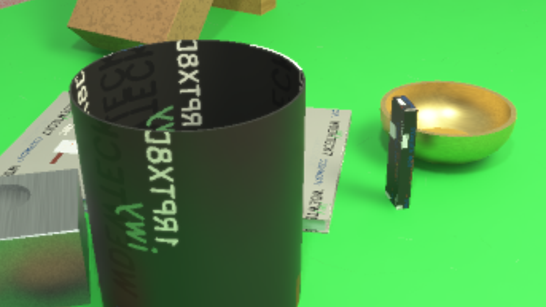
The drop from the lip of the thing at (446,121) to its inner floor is 3 cm.
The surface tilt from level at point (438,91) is 81 degrees.
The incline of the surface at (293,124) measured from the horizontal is 89 degrees.
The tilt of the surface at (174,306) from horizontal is 89 degrees.
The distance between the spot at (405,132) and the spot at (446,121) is 13 cm.
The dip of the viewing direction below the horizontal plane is 28 degrees.
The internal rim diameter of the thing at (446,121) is 9 cm.
